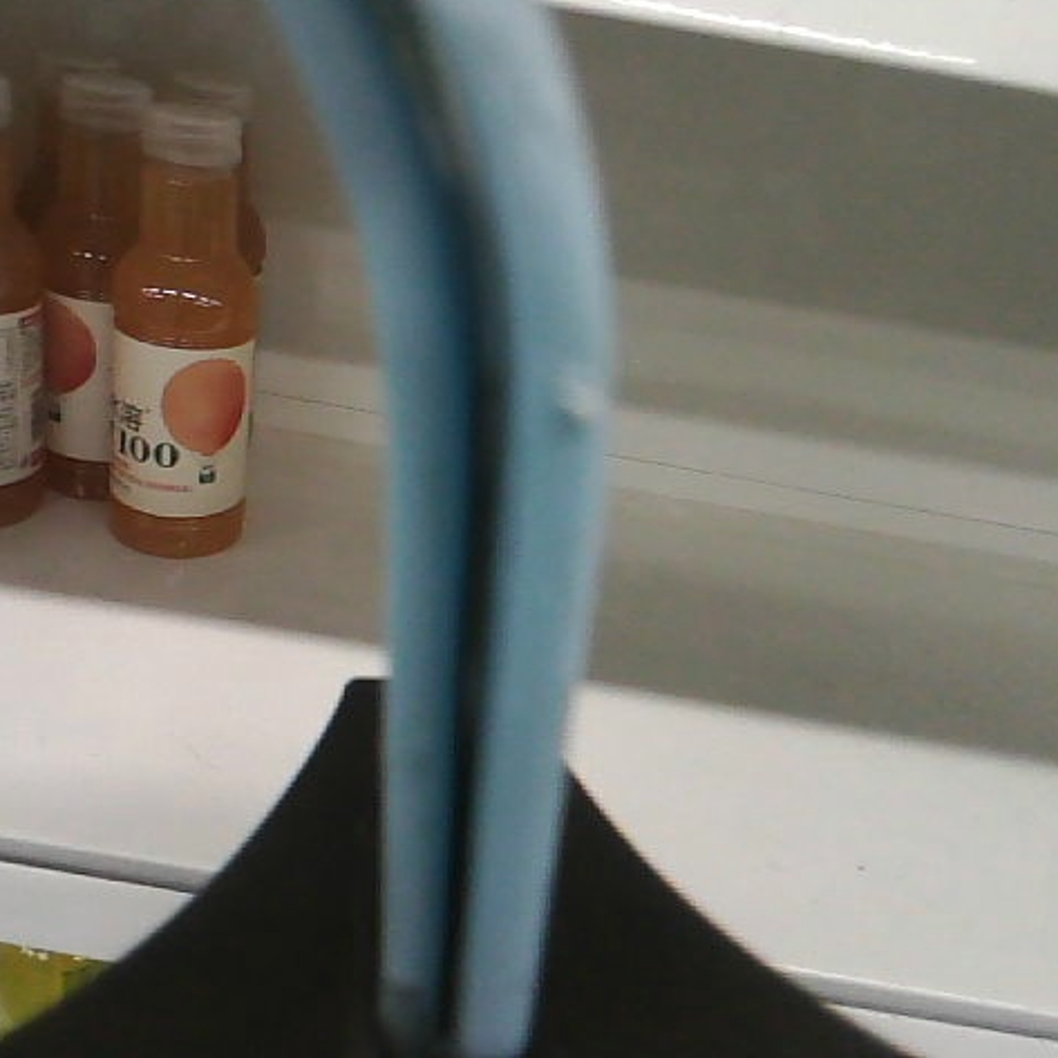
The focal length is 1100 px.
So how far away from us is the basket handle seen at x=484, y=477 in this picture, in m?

0.07 m

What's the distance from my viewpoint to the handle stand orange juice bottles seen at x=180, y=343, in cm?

50 cm

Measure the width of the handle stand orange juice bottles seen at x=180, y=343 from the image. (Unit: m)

0.06 m

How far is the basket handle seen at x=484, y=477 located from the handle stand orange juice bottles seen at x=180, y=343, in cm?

44 cm

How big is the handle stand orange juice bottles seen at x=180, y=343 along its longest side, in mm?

213 mm

